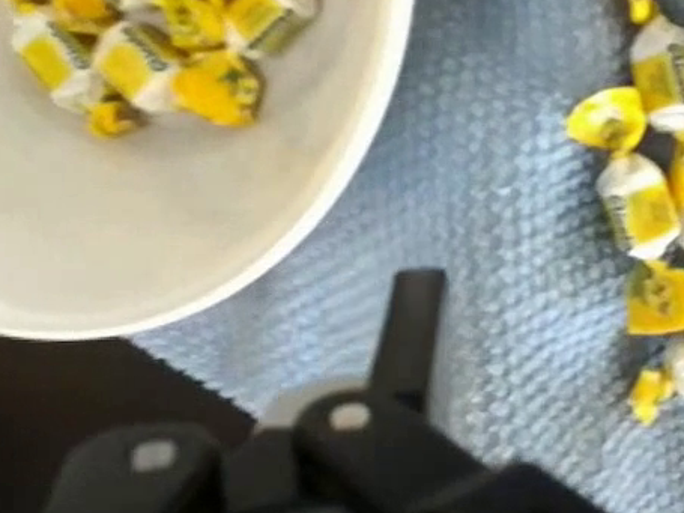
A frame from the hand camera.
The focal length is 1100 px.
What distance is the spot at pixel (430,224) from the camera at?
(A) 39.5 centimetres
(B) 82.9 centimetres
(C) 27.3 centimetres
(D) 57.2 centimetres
C
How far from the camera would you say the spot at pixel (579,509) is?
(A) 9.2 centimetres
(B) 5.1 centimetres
A
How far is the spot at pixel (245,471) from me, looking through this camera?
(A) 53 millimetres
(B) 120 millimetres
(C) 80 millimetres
B
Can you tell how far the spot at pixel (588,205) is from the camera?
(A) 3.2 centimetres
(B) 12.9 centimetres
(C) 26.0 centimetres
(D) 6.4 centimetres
C
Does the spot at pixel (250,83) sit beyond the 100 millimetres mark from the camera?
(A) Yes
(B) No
A
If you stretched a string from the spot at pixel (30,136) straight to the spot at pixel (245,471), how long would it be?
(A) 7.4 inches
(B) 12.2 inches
A
